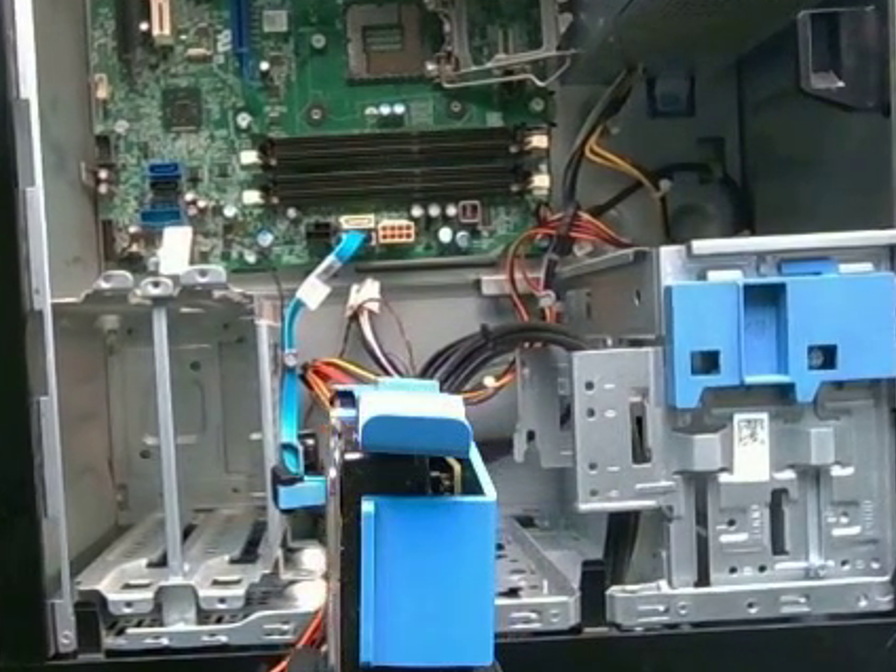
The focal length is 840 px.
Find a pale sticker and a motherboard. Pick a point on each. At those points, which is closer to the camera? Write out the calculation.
Pale sticker: at (749, 425), depth ≈ 30.8 cm
Motherboard: at (326, 56), depth ≈ 44.6 cm
Depths: 30.8 < 44.6
Closer to the camera: pale sticker
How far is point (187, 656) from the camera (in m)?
0.302
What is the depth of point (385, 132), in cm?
44.4
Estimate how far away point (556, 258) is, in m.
0.433
